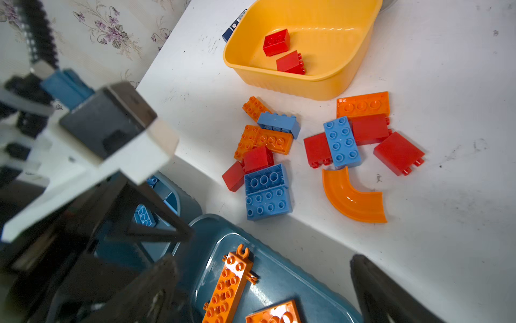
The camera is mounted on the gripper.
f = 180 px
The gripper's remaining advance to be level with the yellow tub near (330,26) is 32.9 cm.
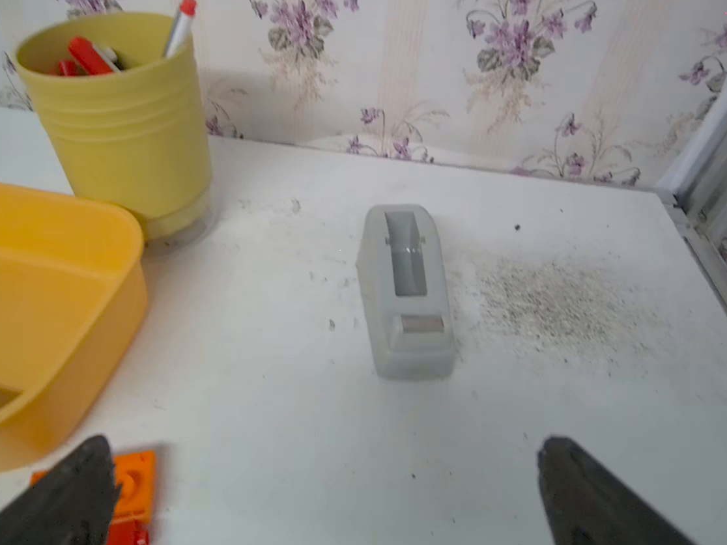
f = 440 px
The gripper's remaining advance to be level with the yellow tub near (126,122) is 21.6 cm.
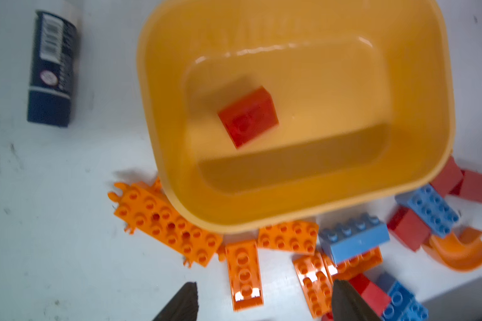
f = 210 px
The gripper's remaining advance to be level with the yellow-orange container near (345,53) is 19.4 cm.
